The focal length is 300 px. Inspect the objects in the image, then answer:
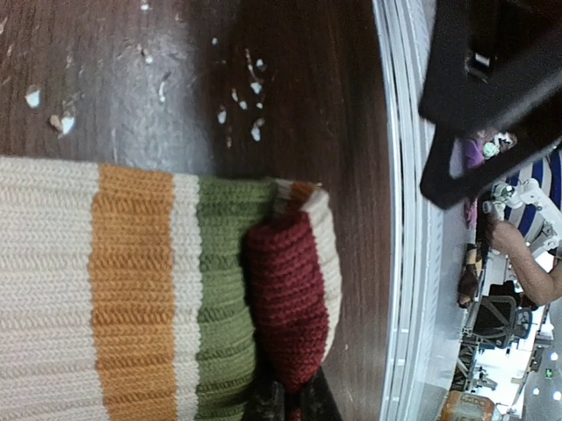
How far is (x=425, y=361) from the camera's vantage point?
29.0cm

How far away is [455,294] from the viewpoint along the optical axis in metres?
0.41

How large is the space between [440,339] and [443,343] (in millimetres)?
46

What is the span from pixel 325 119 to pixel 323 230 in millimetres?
55

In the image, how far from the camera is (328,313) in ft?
0.26

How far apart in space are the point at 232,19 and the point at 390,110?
0.12 meters

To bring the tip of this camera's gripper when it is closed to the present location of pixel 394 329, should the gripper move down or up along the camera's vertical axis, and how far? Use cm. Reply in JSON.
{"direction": "down", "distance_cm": 2.6}

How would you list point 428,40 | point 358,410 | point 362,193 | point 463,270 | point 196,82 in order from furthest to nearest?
point 463,270
point 428,40
point 358,410
point 362,193
point 196,82

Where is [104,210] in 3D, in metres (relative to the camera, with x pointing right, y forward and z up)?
(-0.037, 0.052, 0.002)

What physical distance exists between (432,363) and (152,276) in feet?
1.30

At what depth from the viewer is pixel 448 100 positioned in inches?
2.32

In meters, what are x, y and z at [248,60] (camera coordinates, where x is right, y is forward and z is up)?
(-0.012, 0.081, 0.048)

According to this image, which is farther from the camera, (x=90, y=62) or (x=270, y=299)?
(x=270, y=299)

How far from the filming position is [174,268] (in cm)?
6.2

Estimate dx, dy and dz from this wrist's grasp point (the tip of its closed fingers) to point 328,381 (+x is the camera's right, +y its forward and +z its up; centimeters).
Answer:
(1.9, 3.6, -2.6)

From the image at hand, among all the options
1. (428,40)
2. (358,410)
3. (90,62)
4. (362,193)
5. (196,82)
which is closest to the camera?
(90,62)

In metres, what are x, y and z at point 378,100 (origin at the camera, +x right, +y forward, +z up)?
(0.051, 0.152, 0.067)

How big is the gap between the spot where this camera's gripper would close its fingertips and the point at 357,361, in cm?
7.6

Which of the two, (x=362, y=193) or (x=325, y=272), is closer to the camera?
(x=325, y=272)

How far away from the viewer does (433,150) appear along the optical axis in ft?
0.38

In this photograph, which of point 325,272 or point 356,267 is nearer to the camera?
point 325,272

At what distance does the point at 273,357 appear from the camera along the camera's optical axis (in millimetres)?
78

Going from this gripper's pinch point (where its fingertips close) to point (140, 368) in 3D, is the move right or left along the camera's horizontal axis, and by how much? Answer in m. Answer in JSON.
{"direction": "left", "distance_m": 0.034}

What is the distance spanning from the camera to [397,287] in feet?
0.62

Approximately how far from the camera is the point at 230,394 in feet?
0.23

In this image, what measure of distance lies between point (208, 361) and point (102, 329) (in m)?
0.03

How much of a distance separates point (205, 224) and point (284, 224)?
19 mm
